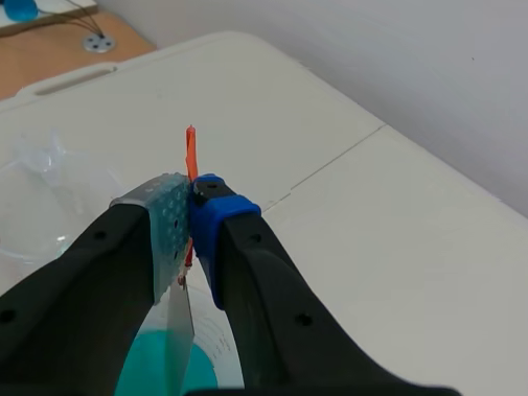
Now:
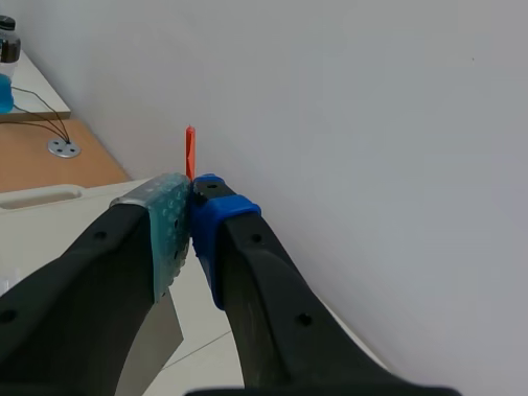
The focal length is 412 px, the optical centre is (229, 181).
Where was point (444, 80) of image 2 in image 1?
out of view
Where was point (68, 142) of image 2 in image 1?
[102, 36]
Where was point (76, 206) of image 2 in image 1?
[113, 81]
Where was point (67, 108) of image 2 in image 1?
[93, 1]
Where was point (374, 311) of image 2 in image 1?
[468, 142]
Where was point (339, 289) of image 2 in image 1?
[422, 126]
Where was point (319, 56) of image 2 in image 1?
out of view
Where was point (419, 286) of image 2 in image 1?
[526, 99]
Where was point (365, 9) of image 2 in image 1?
out of view
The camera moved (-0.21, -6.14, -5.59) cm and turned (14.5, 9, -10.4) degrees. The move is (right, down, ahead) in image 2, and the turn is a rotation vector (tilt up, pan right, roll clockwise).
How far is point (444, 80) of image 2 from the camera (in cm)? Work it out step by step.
In image 1: out of view, so can't triangulate
Depth: about 50.1 cm
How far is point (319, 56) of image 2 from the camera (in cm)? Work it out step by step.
In image 1: out of view, so can't triangulate
Depth: about 60.7 cm
